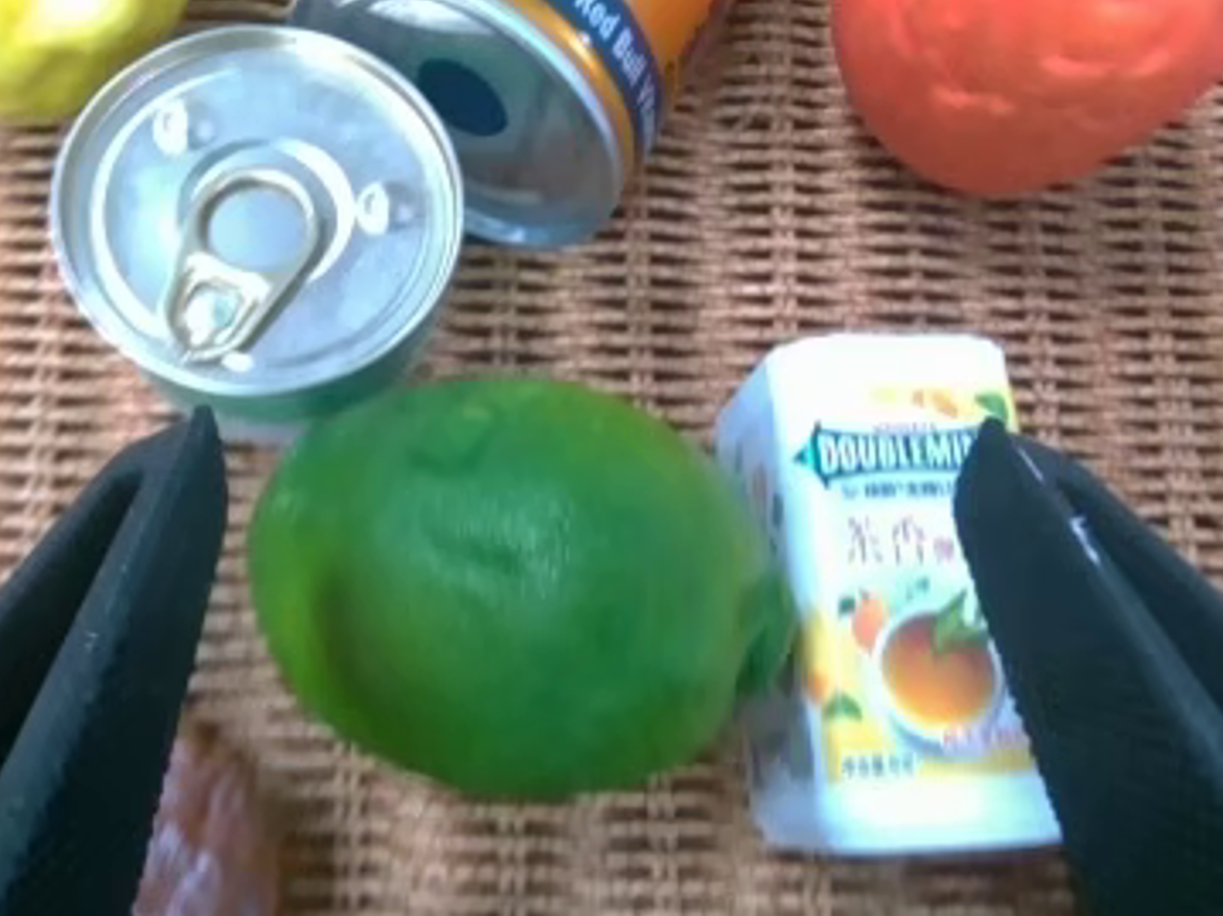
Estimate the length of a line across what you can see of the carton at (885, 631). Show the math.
Actual span ≈ 8.0 cm
Edges: (854, 336), (910, 854)
Span in pixels = √((910 - 854)² + (854 - 336)²) = 521 px
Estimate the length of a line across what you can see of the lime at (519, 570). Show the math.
Actual span ≈ 5.7 cm
Edges: (519, 376), (519, 801)
Span in pixels = 801 - 376 = 425 px
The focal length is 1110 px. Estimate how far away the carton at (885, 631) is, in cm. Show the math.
Distance from the camera = focal length · actual span / span in pixels = 1110 · 8.0 / 521 = 17.0 cm
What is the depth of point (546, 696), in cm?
13.7
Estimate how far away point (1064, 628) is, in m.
0.110
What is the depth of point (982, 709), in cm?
16.6
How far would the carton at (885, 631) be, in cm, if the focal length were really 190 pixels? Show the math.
Distance from the camera = focal length · actual span / span in pixels = 190 · 8.0 / 521 = 2.9 cm
